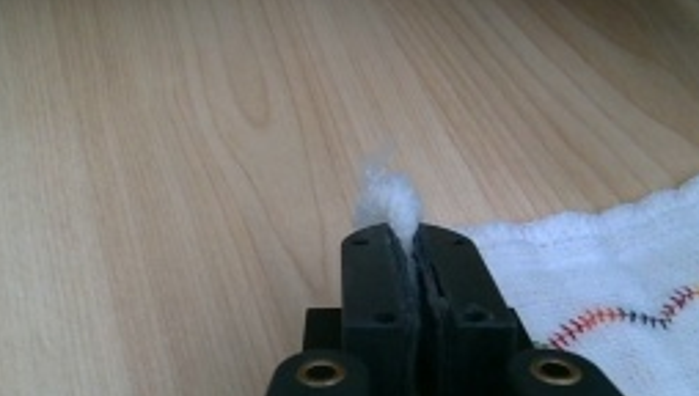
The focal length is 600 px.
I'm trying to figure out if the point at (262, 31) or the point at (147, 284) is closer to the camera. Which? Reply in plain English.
Between the point at (147, 284) and the point at (262, 31), the nearer to the camera turns out to be the point at (147, 284).

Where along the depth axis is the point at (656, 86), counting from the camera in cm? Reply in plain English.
The point at (656, 86) lies at roughly 18.8cm from the camera.

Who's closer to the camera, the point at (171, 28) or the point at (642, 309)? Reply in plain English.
Between the point at (642, 309) and the point at (171, 28), the nearer to the camera turns out to be the point at (642, 309).

